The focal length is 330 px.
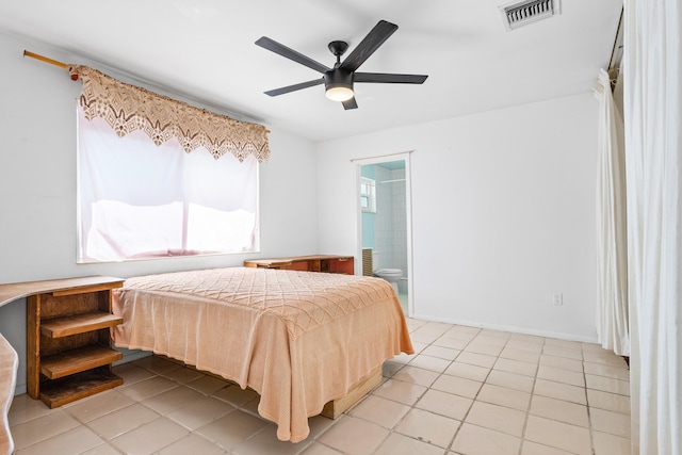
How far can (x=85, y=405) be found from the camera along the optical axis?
2.14 metres

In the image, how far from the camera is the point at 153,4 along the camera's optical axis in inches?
79.5

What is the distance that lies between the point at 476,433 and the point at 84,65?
3765 mm

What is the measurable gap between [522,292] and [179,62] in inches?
157

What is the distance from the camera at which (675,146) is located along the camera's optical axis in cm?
70

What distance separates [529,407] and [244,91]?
11.4 ft

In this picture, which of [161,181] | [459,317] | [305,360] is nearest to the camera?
[305,360]

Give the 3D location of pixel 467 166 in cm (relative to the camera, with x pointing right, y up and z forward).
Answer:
(150, 72, 392)

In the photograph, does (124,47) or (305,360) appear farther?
(124,47)

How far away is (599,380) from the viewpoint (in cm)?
244

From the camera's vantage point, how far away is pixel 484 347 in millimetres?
3162

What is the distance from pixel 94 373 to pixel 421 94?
375 centimetres

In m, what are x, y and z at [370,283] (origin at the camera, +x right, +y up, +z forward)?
(0.22, -0.43, 2.49)

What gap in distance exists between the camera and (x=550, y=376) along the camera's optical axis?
2.54 m

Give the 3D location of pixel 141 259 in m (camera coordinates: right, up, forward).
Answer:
(-1.81, -0.29, 3.00)

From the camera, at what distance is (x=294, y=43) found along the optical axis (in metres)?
2.43

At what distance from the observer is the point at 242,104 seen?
362 cm

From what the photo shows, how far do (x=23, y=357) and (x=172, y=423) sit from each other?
132 centimetres

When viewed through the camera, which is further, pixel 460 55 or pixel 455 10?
pixel 460 55

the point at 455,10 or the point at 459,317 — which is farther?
the point at 459,317

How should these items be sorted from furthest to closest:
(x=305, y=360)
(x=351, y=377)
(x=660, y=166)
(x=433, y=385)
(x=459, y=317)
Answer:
(x=459, y=317)
(x=433, y=385)
(x=351, y=377)
(x=305, y=360)
(x=660, y=166)

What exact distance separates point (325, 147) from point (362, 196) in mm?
1264

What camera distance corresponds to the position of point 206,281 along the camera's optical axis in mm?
2572
